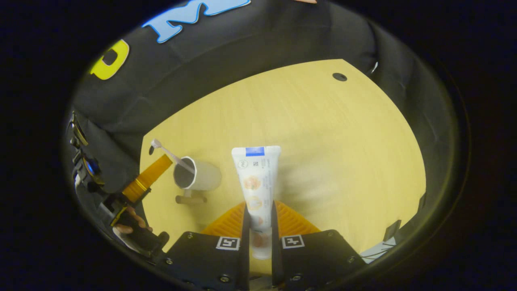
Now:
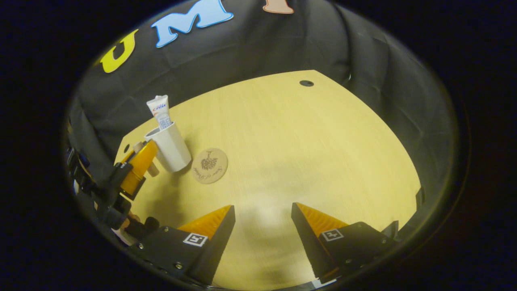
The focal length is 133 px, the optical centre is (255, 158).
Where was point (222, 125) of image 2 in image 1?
[263, 129]
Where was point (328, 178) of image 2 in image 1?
[361, 186]
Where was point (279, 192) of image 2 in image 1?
[325, 198]
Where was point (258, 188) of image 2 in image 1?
[308, 196]
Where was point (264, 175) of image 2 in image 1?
[313, 184]
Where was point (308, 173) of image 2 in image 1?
[348, 182]
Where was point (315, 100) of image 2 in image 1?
[351, 101]
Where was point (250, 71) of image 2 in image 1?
[277, 61]
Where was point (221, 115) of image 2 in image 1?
[259, 116]
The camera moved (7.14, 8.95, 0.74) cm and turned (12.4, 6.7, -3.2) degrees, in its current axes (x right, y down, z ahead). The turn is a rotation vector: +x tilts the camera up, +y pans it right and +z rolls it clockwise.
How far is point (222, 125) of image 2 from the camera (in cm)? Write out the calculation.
Same point in image 1: (263, 129)
Lens distortion: too large to triangulate
Estimated depth ~ 34.1 cm
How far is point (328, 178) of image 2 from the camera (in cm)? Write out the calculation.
Same point in image 1: (361, 186)
Lens distortion: too large to triangulate
Estimated depth ~ 21.5 cm
